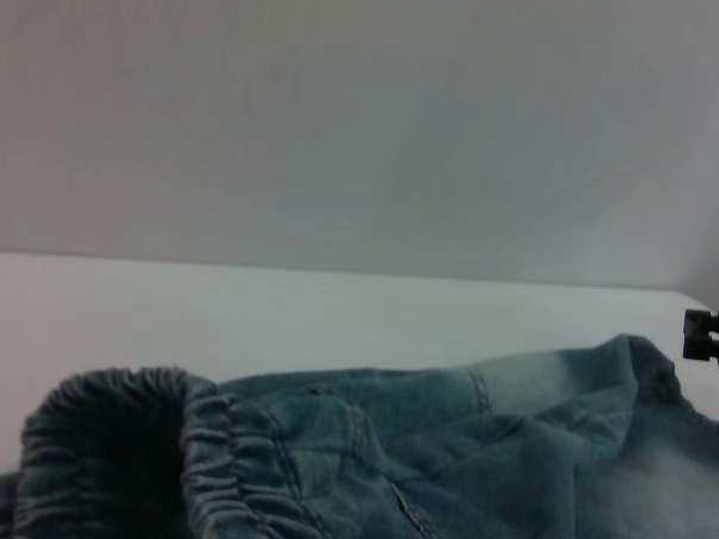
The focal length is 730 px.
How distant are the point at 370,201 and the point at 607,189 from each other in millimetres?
263

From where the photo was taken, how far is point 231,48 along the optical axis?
369mm

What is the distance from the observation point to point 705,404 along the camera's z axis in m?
0.63

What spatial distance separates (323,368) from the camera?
16.60 inches

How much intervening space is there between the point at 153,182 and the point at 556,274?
42.6 cm

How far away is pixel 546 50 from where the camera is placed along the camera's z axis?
49.9cm

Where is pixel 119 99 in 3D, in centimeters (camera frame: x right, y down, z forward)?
(-11.7, -8.3, 35.7)

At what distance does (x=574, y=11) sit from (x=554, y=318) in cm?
27.5

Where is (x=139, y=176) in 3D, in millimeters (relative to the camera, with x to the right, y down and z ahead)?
(-117, -50, 391)

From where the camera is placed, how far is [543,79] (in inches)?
20.27

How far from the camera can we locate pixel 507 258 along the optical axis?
0.63m

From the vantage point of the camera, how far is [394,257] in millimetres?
547

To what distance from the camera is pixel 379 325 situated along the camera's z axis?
0.50 m

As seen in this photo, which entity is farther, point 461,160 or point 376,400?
point 461,160

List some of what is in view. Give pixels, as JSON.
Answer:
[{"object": "gathered waistband", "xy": [219, 464]}]

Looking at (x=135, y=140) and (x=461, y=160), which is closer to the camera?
(x=135, y=140)

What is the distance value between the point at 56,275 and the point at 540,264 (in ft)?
1.41
